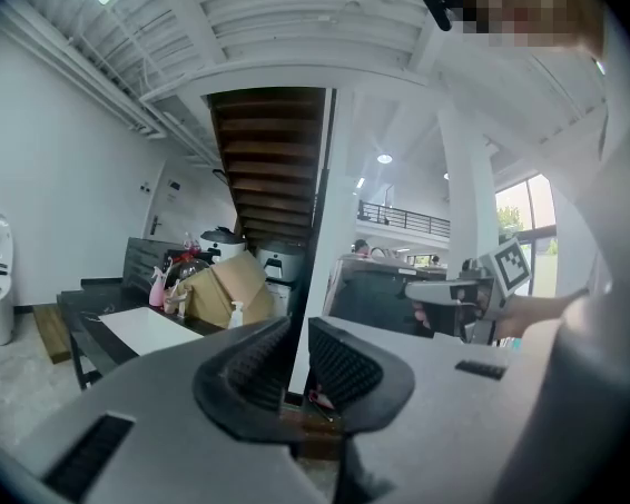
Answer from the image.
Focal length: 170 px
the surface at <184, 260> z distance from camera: 3.3 ft
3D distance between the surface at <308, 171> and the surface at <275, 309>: 5.3 ft
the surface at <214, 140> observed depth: 6.9 ft
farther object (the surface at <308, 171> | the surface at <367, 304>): the surface at <308, 171>
